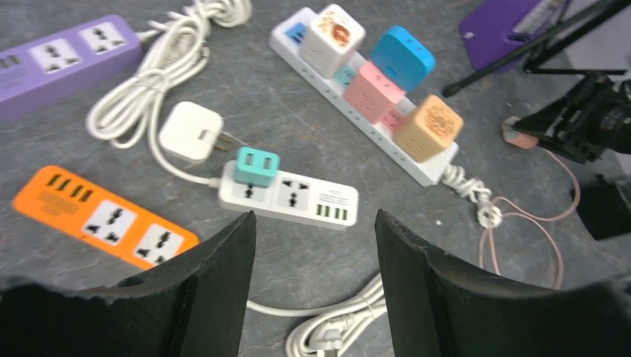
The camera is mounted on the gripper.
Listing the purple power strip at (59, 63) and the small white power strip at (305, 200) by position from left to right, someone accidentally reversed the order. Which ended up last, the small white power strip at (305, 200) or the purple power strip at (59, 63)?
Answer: the purple power strip
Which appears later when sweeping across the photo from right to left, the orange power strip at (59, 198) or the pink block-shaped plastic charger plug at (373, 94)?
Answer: the orange power strip
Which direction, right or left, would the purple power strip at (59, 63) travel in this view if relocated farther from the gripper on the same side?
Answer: left
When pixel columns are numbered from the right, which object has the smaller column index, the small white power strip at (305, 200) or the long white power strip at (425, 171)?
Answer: the long white power strip
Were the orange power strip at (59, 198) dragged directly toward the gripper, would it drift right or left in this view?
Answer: right
